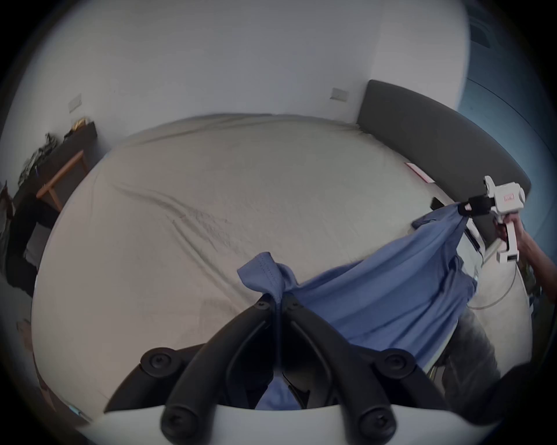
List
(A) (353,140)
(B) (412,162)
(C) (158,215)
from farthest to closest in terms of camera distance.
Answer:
(A) (353,140) > (B) (412,162) > (C) (158,215)

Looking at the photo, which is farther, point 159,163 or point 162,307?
point 159,163

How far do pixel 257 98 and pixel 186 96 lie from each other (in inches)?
19.80

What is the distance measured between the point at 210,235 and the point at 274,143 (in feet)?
1.95

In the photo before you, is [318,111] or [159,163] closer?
[159,163]

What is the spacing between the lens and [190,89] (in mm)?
758

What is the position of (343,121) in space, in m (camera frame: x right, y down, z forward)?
(0.609, -0.962, 1.288)

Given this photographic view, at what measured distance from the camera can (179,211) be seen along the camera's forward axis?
368 mm

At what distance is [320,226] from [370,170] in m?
0.53

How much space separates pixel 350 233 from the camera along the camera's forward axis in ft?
1.26

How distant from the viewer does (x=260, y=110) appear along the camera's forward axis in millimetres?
1046

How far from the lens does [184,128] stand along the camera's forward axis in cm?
85.3

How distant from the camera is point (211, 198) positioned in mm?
416

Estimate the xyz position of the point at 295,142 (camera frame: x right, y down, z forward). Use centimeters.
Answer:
(8.4, -41.4, 77.8)

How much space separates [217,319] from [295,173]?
490 mm

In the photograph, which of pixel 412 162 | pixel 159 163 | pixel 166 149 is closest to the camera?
pixel 159 163

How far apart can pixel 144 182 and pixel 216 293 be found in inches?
19.04

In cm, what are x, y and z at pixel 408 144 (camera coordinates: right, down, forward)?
(90.1, -55.1, 82.9)

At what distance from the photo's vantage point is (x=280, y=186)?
0.49 meters

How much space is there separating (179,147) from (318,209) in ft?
2.32

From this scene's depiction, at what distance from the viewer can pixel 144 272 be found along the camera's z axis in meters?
0.24

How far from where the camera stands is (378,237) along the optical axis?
1.266ft

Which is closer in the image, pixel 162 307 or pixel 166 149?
pixel 162 307
